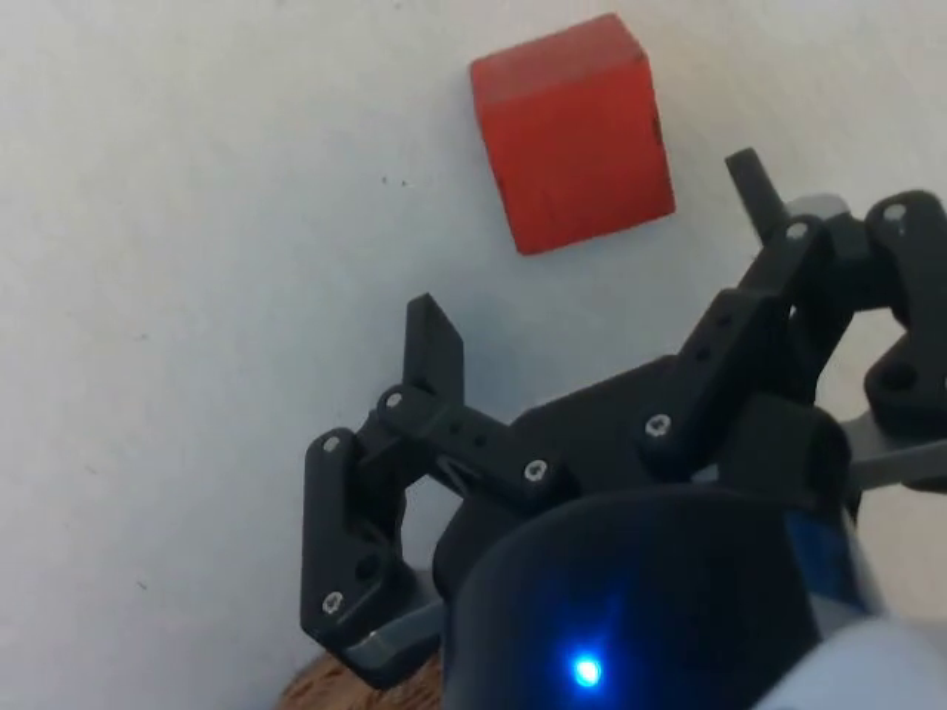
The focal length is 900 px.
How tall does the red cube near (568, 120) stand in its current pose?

5.5 centimetres.

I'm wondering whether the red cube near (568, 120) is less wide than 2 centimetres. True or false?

False.

